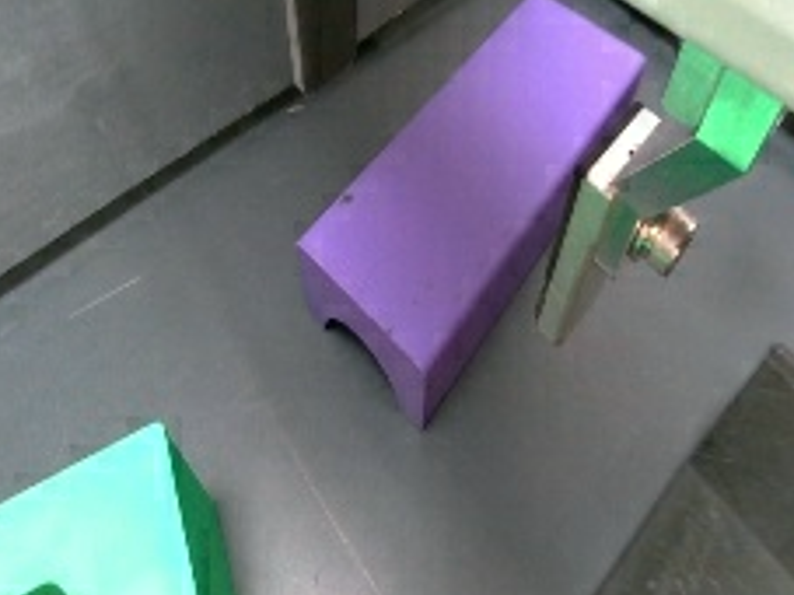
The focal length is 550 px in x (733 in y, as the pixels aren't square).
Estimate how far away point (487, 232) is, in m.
0.191
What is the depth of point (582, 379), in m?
0.206
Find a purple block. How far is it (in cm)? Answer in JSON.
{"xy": [424, 250], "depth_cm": 18.8}
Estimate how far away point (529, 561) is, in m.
0.177
